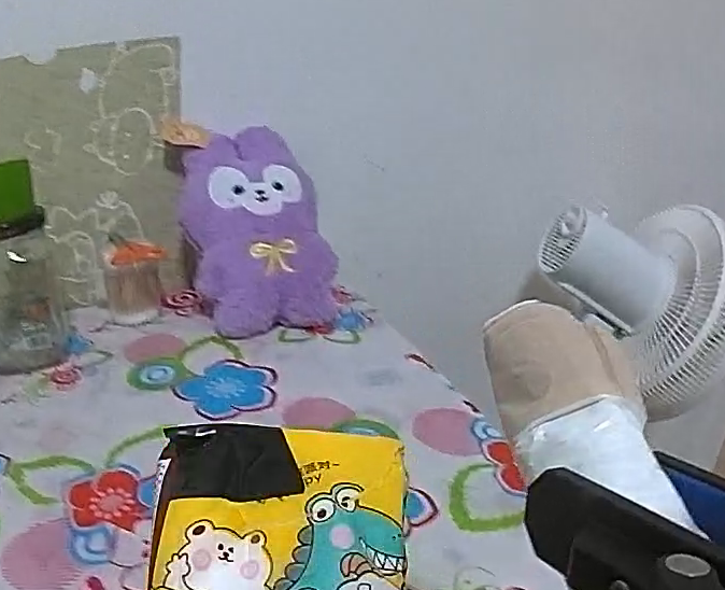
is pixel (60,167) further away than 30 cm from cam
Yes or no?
Yes.

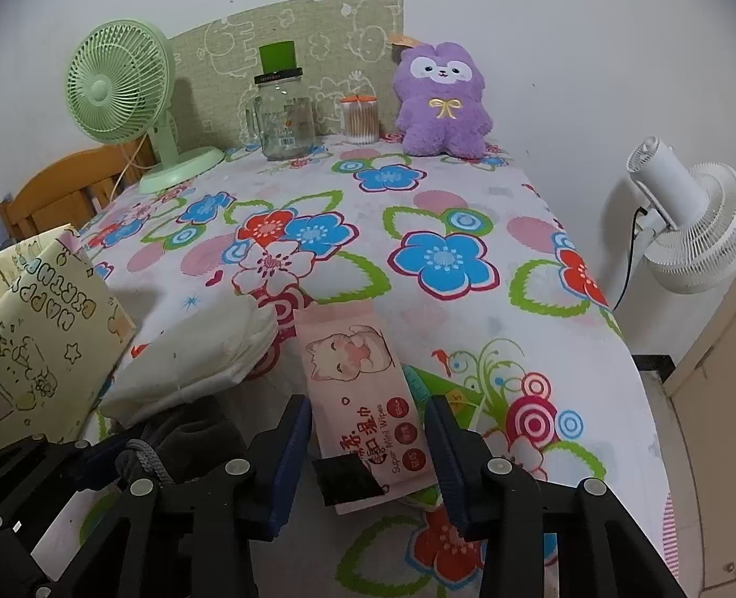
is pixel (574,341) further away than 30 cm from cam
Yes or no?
No.

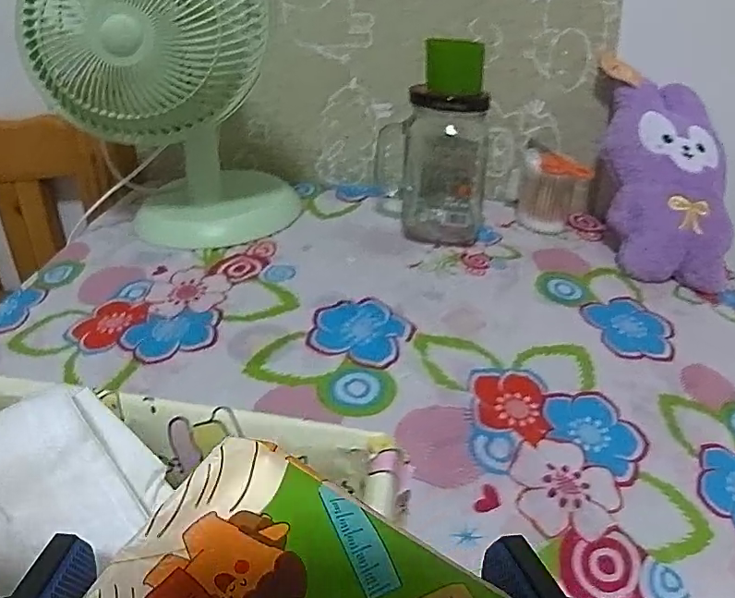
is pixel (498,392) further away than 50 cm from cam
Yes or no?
No.

